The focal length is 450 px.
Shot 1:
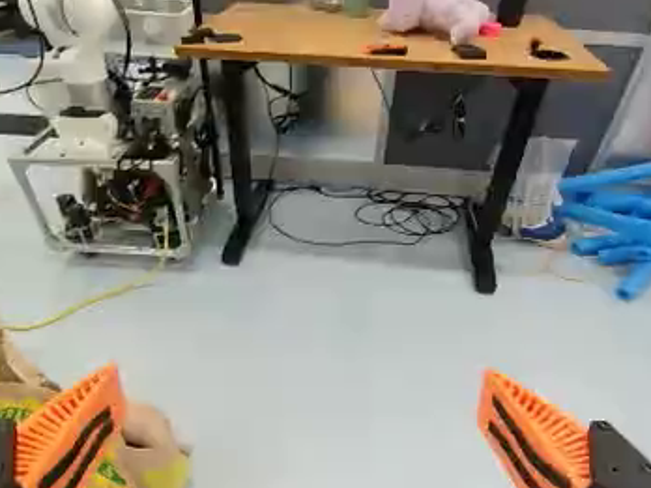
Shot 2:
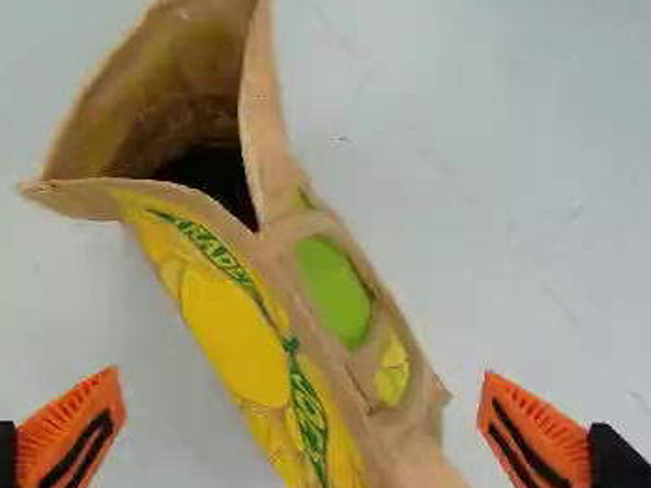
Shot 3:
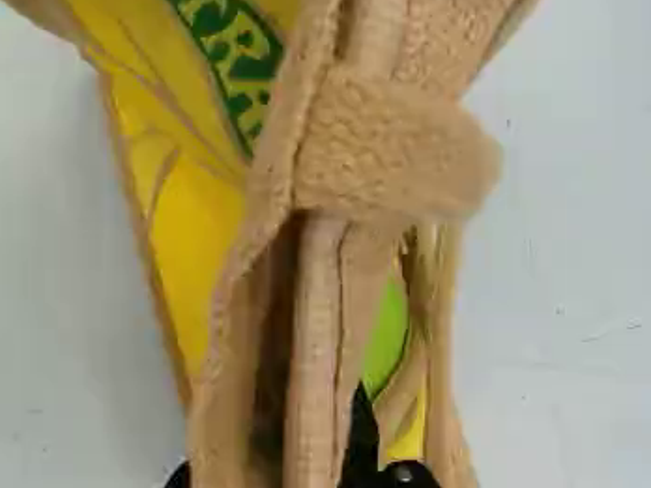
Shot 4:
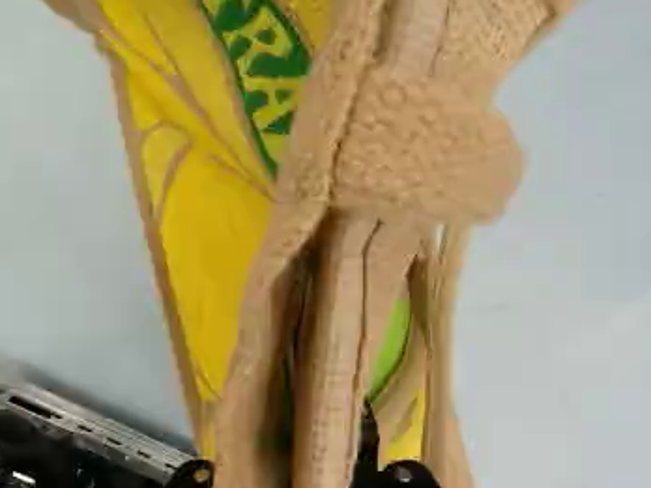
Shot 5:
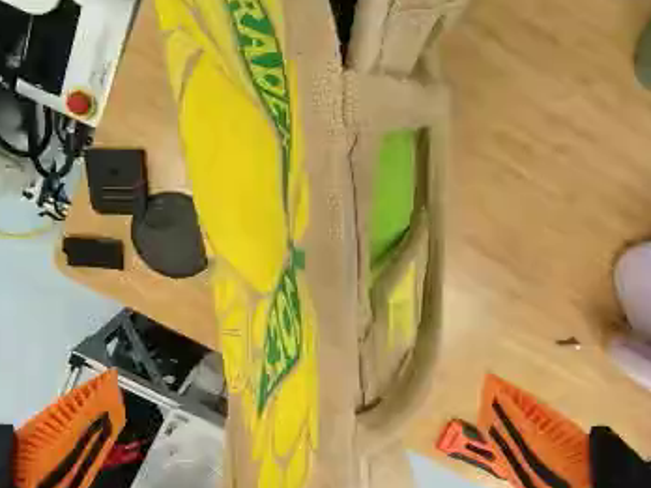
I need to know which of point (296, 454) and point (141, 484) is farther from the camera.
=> point (141, 484)
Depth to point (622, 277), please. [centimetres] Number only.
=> 46
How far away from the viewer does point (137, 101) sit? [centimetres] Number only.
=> 44
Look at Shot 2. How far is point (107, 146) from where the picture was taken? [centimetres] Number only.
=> 31
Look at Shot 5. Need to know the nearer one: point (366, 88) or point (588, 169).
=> point (366, 88)
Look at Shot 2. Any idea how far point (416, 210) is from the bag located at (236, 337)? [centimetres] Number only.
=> 30
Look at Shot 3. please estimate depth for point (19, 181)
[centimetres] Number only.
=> 35
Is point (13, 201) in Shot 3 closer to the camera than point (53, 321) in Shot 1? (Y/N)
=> Y
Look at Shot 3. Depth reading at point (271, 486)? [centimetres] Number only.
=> 8
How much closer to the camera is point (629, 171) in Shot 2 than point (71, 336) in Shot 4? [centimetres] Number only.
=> 11
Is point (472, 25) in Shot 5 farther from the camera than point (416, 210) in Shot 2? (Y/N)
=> N
